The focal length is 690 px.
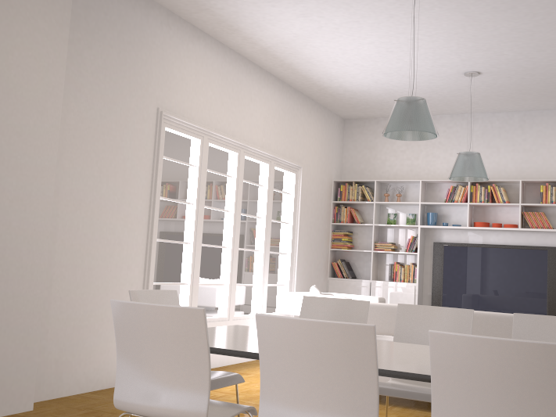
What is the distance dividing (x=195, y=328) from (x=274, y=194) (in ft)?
19.9

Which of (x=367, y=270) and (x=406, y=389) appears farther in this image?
(x=367, y=270)

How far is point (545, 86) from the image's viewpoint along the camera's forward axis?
8499 millimetres

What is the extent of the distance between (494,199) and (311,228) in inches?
101

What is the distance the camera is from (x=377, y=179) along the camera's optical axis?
10611 millimetres

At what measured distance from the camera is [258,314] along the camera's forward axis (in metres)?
2.64

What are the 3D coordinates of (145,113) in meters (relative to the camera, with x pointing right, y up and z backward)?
(-1.21, 0.87, -6.29)

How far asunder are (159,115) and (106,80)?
77 cm

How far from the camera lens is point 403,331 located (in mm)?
4412

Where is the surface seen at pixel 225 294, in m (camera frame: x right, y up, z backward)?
(-0.59, -0.96, -7.74)

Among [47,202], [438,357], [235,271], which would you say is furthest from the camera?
[235,271]

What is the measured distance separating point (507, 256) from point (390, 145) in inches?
93.7

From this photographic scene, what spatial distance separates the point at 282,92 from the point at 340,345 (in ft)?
22.0

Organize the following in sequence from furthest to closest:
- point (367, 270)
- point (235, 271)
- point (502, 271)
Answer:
point (367, 270), point (502, 271), point (235, 271)

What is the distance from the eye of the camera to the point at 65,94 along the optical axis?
210 inches

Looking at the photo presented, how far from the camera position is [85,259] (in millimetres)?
5599

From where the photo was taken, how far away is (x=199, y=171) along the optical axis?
23.4 feet

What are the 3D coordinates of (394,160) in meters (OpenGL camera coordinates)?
(1.76, 0.72, -10.52)

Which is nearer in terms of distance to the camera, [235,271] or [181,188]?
[181,188]

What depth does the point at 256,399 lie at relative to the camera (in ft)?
19.2

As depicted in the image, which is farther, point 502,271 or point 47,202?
point 502,271

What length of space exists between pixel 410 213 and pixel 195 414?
783 centimetres

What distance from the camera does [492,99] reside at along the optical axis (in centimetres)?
926
